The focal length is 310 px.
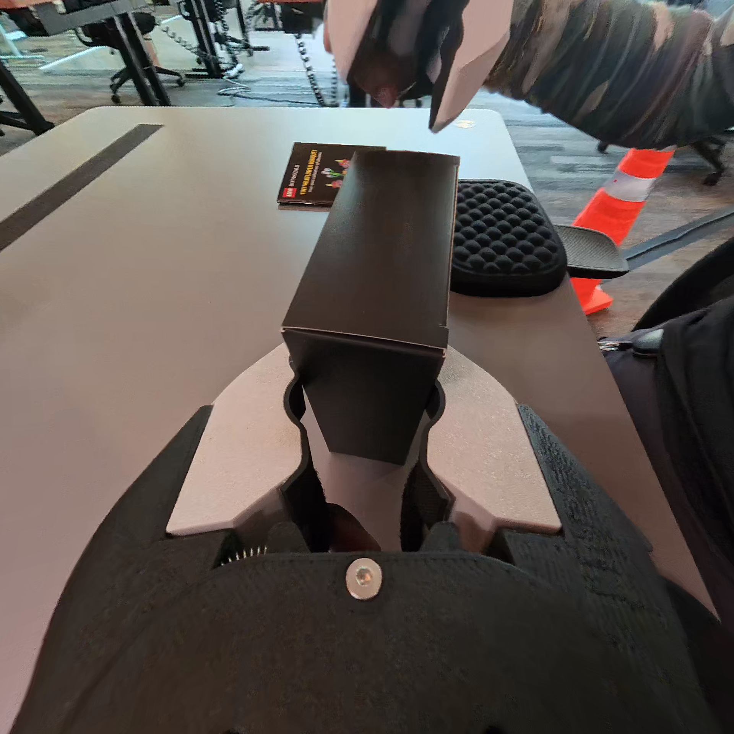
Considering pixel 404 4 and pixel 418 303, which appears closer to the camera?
pixel 418 303

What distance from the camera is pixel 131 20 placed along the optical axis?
7.297 ft

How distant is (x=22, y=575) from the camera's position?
153mm

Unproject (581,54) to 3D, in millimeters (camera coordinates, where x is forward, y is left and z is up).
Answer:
(242, -168, 245)

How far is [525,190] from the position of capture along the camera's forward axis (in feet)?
1.09

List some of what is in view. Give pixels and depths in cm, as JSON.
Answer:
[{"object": "camouflage sleeve", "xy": [616, 67], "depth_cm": 24.8}, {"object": "booklet", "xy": [309, 174], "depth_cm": 37.1}, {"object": "orange cone", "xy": [620, 210], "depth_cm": 94.1}, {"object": "black box", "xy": [377, 254], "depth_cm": 9.9}, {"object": "grey table", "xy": [139, 278], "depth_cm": 28.9}]

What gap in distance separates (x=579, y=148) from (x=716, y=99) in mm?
2514

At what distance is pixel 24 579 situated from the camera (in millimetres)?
153

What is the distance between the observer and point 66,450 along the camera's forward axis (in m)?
0.19

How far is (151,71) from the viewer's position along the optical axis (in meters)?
2.42

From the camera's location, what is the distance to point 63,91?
9.931ft

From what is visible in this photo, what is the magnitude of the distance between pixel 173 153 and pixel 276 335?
42.0 cm

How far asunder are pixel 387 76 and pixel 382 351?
194 millimetres

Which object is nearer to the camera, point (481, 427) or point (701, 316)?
point (481, 427)

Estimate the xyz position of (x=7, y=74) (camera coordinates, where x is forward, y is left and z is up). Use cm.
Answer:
(156.0, 182.3, 148.2)

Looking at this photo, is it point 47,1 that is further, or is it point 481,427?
point 47,1

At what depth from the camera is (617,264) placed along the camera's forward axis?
0.41 m

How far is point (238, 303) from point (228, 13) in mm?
6074
